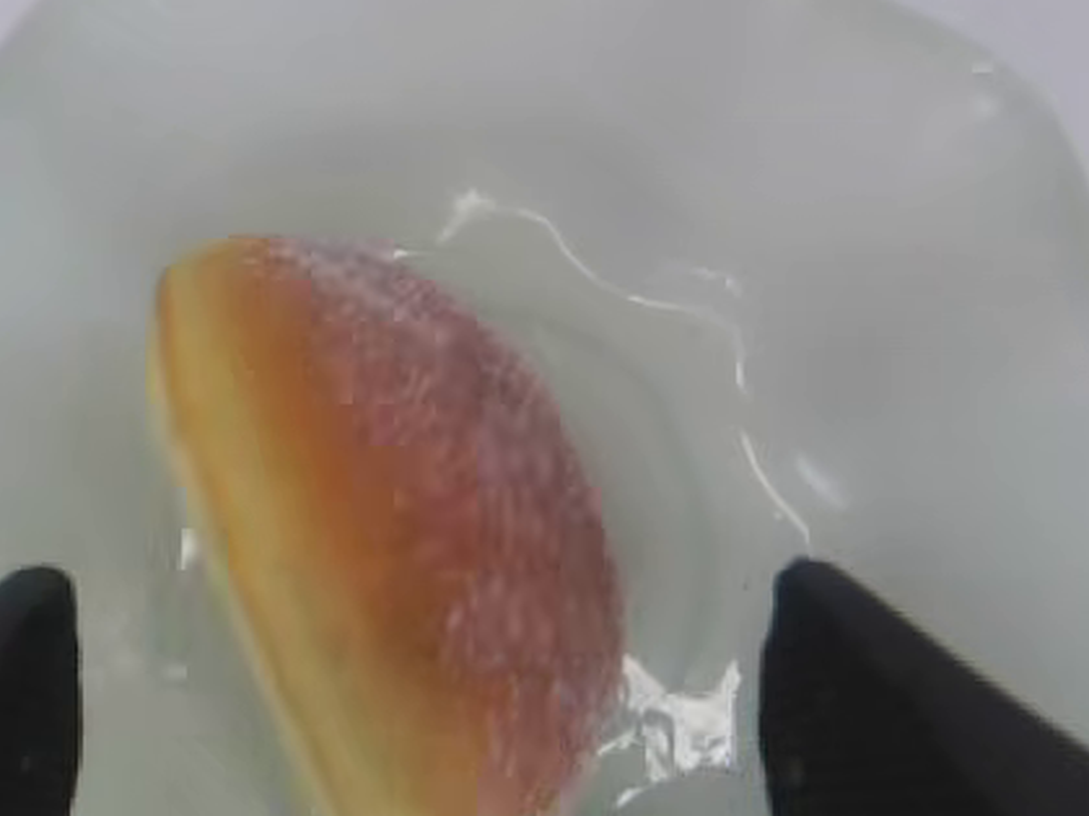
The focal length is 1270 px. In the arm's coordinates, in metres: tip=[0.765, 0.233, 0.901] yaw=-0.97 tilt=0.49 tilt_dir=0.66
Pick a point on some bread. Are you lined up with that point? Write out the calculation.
Bread: pixel (395, 558)
Where the gripper would land: (425, 625)
Offset right in the image ≈ -0.004 m
Offset up in the image ≈ 0.008 m
Image right, in the arm's axes = (cos(yaw), sin(yaw)) = (cos(-0.97), sin(-0.97)) = (0.565, -0.825)
Image up, in the arm's axes = (-sin(yaw), cos(yaw)) = (0.825, 0.565)
Move = offset right × image right + offset up × image up = -0.004 × (0.565, -0.825) + 0.008 × (0.825, 0.565) = (0.004, 0.008) m
Goal = tip + move = (0.765, 0.233) + (0.004, 0.008) = (0.769, 0.241) m
Distance to move = √(0.004² + 0.008²) = 0.009 m
Lined up (within 0.02 m)? 0.009 < 0.02, so yes
